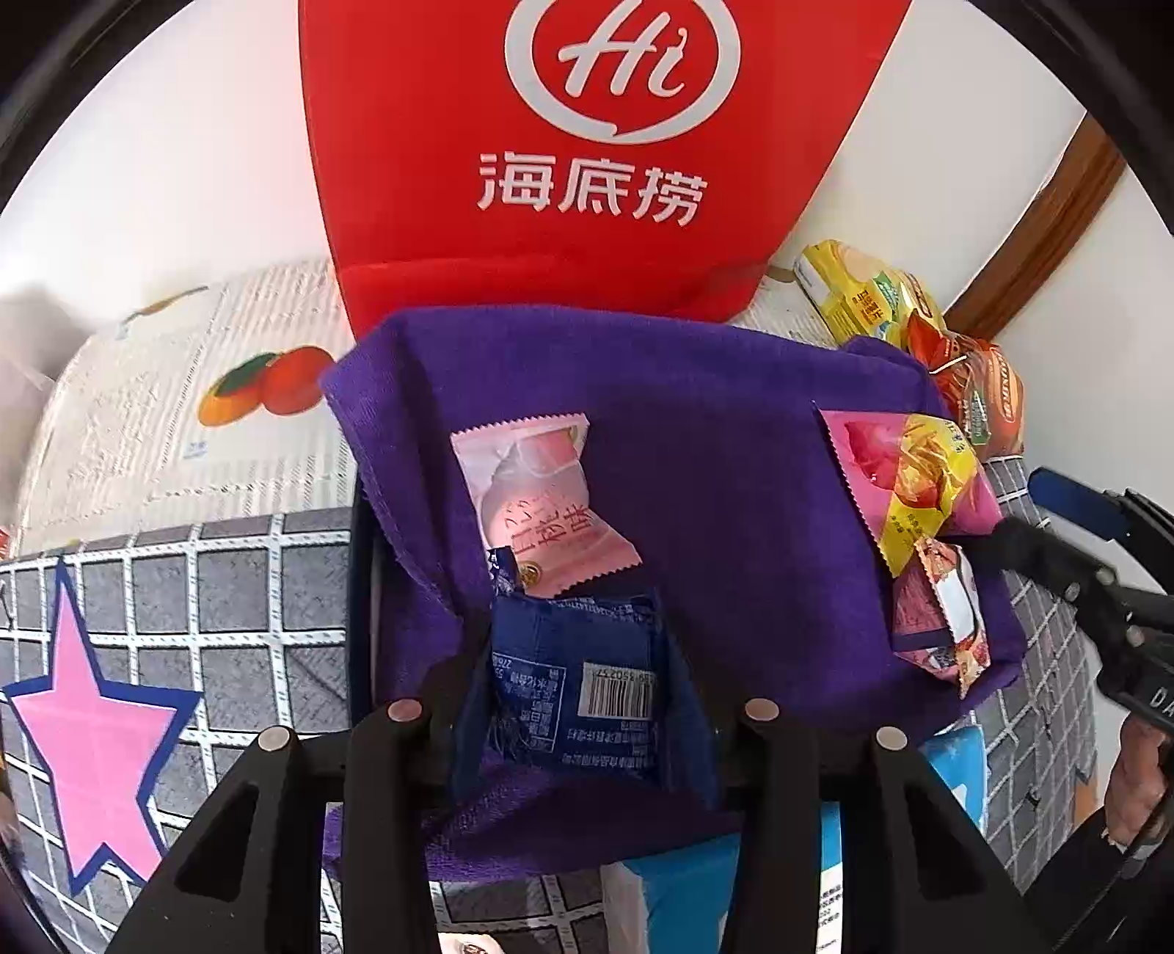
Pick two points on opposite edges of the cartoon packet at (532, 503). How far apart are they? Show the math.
Real size ~ 4.1 cm
Endpoints: (478, 524), (586, 484)
Apparent size = sqrt((586 - 478)**2 + (524 - 484)**2) = 115 px
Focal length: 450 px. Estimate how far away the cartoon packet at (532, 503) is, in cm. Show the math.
Depth = focal length * real size / apparent size = 450 * 4.1 / 115 = 16.0 cm
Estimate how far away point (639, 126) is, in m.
0.123
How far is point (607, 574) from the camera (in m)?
0.157
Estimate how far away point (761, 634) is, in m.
0.169
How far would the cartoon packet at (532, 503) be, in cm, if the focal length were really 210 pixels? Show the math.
Depth = focal length * real size / apparent size = 210 * 4.1 / 115 = 7.5 cm
